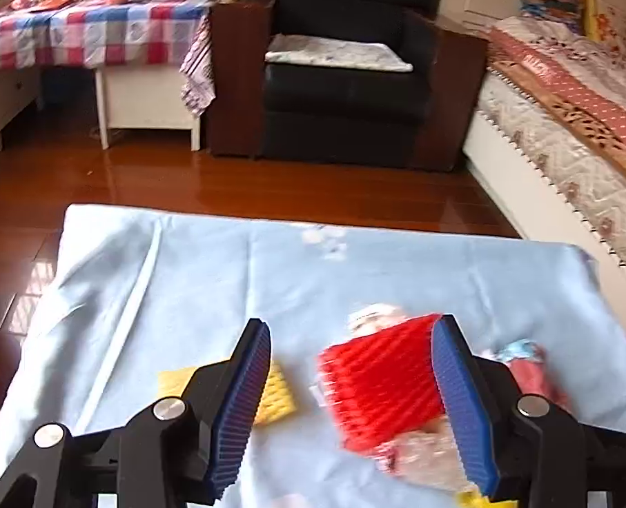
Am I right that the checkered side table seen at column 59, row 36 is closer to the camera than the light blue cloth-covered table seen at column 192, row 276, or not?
no
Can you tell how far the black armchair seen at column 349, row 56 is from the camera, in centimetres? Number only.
132.2
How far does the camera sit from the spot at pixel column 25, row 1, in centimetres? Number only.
119.0
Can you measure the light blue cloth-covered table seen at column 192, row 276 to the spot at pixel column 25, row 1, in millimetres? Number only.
1697
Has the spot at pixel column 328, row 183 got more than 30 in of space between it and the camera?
yes
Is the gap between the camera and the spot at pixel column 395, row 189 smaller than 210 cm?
yes
